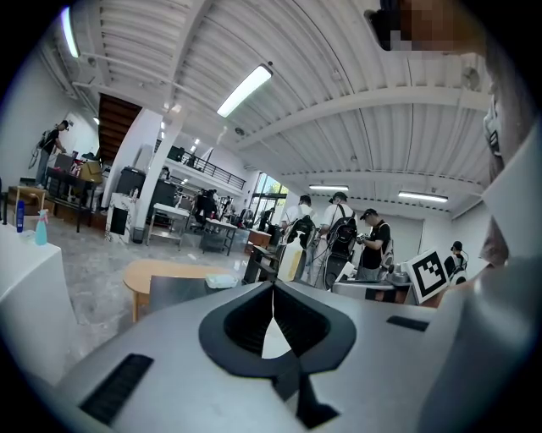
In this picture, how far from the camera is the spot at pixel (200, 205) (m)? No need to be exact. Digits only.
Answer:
3.08
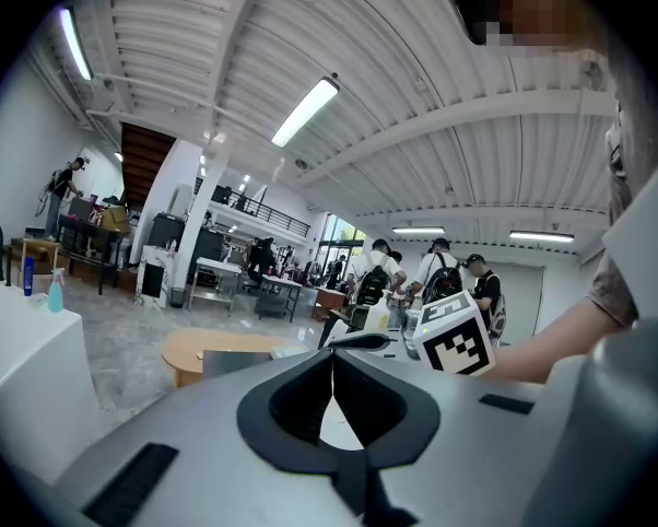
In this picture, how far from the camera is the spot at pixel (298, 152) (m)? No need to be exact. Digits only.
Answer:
2.40
